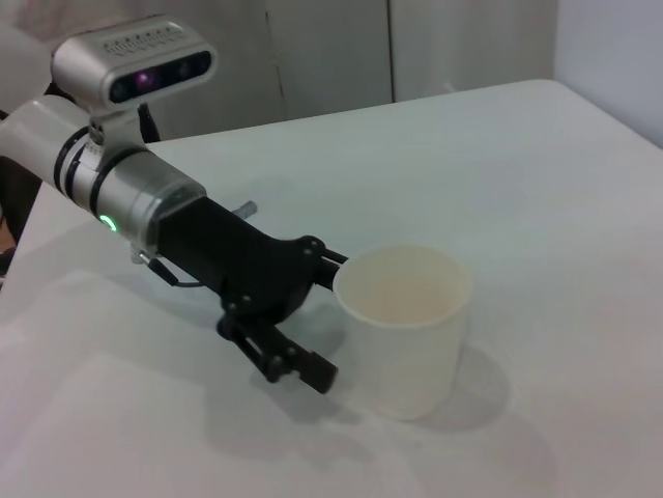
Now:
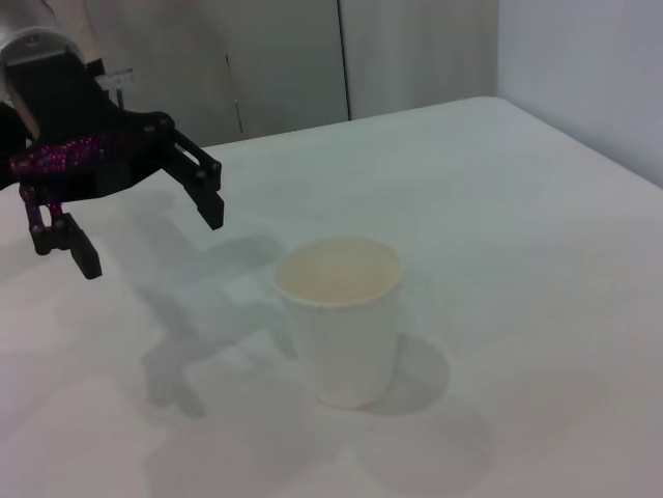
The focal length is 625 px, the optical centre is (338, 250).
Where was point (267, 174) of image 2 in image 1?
[316, 163]
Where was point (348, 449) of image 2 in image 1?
[405, 466]
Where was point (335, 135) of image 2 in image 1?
[384, 121]
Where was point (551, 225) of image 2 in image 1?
[614, 227]
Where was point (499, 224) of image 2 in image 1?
[558, 225]
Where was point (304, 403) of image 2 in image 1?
[359, 413]
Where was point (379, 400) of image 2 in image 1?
[436, 415]
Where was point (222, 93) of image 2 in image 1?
[264, 66]
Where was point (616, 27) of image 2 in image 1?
out of view
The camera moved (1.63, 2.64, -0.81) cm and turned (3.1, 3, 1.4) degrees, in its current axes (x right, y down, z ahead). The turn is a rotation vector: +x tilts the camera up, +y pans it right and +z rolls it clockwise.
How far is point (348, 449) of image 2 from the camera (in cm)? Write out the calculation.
Same point in image 1: (405, 466)
Lens distortion: small
With the camera's turn undone = (405, 466) rotated by (-3.1, -3, -1.4) degrees = (379, 502)
Disparity in y = 502 - 449 = 53 px
Pixels from centre = 502 - 250 = 252 px
Depth = (focal length × move down - pixels from centre × move ahead) / disparity = (625 × 2.64 - 252 × (-0.81)) / 53 = (1650 - (-204.12)) / 53 = 1854.12 / 53 = 35.0 cm
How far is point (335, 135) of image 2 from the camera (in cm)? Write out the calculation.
Same point in image 1: (384, 121)
Lens distortion: small
With the camera's turn undone = (384, 121) rotated by (-3.1, -3, -1.4) degrees = (348, 155)
Disparity in y = 155 - 135 = 20 px
Pixels from centre = 155 - 250 = -95 px
Depth = (focal length × move down - pixels from centre × move ahead) / disparity = (625 × 2.64 - (-95) × (-0.81)) / 20 = (1650 - 76.95) / 20 = 1573.05 / 20 = 78.7 cm
